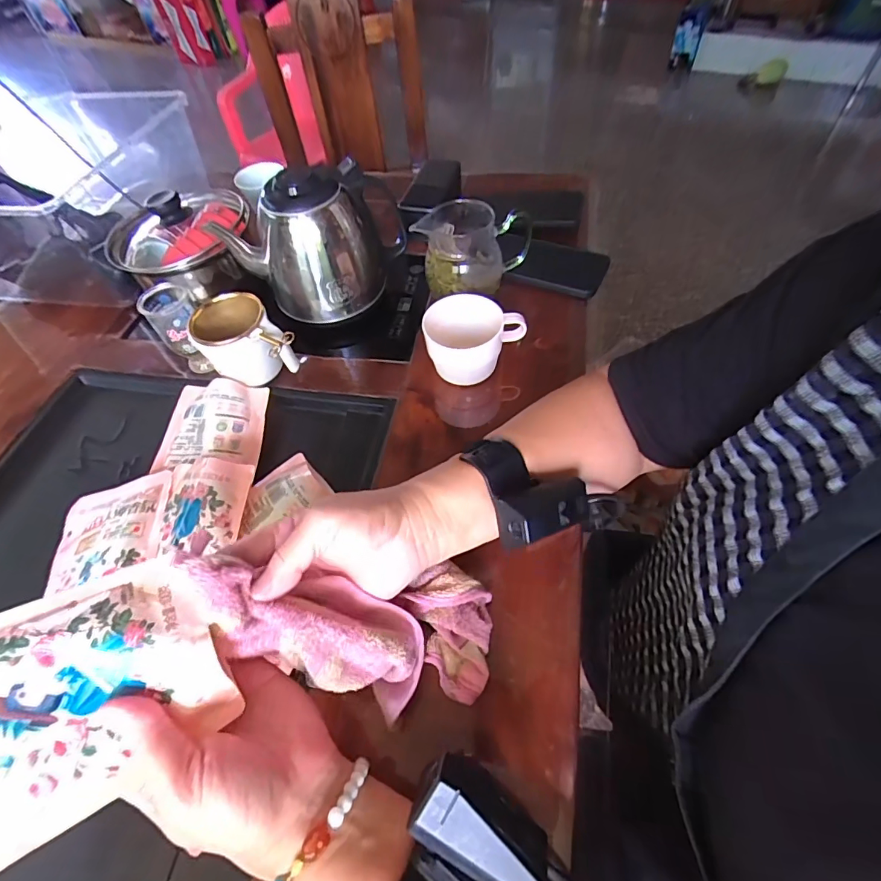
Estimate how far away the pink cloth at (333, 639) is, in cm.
28.5
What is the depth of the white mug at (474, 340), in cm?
46.5
